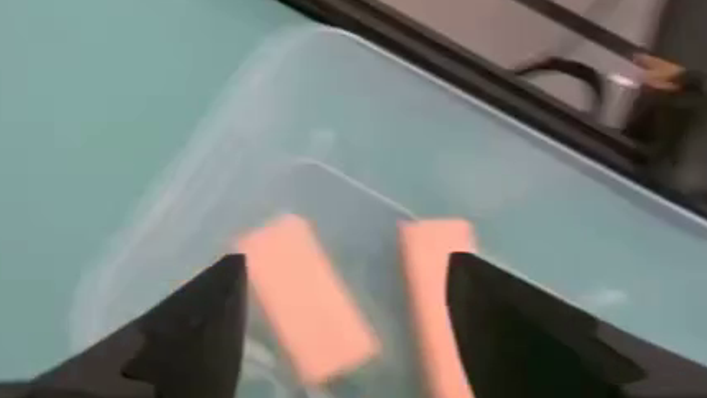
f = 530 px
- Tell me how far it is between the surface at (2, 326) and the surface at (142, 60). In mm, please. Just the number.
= 138
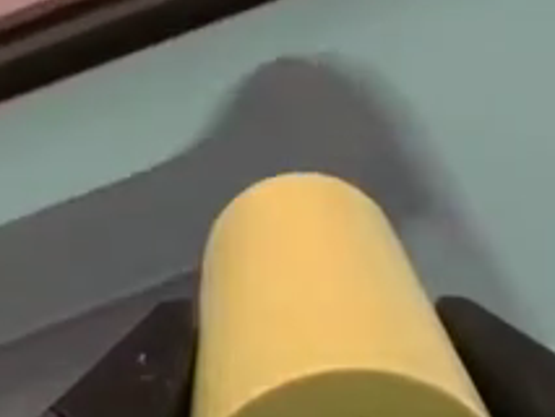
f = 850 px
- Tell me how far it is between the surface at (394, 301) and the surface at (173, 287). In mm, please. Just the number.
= 175
